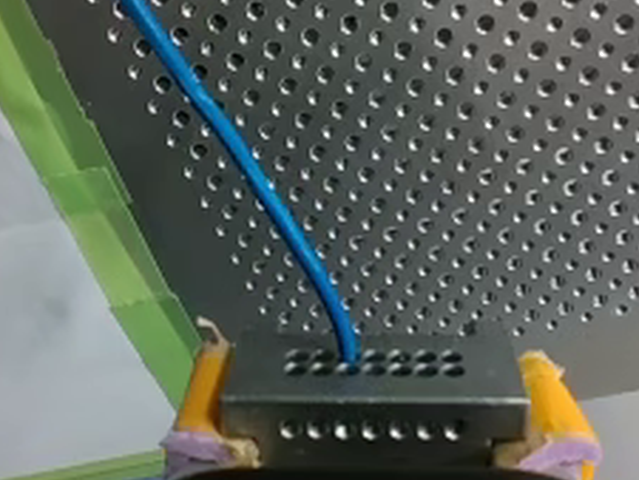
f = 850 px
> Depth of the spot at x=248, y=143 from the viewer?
44.9 centimetres.
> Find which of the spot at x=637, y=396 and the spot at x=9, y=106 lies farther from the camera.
The spot at x=637, y=396.
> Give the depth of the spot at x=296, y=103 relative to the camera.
43.3 centimetres.
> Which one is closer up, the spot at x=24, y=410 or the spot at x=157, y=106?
The spot at x=157, y=106.
